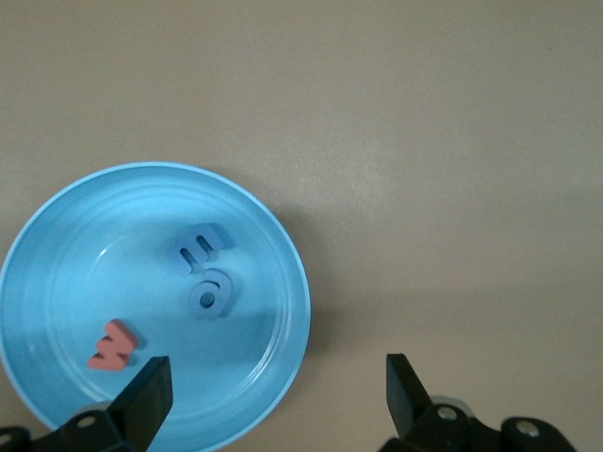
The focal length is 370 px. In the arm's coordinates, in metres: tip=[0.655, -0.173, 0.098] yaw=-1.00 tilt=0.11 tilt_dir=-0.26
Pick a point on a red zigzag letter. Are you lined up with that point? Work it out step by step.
Red zigzag letter: pixel (112, 345)
Spot straight below the gripper: (276, 306)
Gap right in the picture ≈ -0.113 m
Gap up in the picture ≈ -0.024 m
Picture right, in the arm's axes = (cos(yaw), sin(yaw)) = (cos(-1.00), sin(-1.00)) = (0.540, -0.841)
Picture up, in the arm's axes = (-sin(yaw), cos(yaw)) = (0.841, 0.540)
Move = gap right × picture right + gap up × picture up = -0.113 × (0.540, -0.841) + (-0.024) × (0.841, 0.540) = (-0.081, 0.082) m
New position = tip + move = (0.655, -0.173) + (-0.081, 0.082) = (0.574, -0.091) m
Distance to move = √((-0.081)² + 0.082²) = 0.115 m
Lined up (within 0.02 m)? 0.115 ≥ 0.02, so no
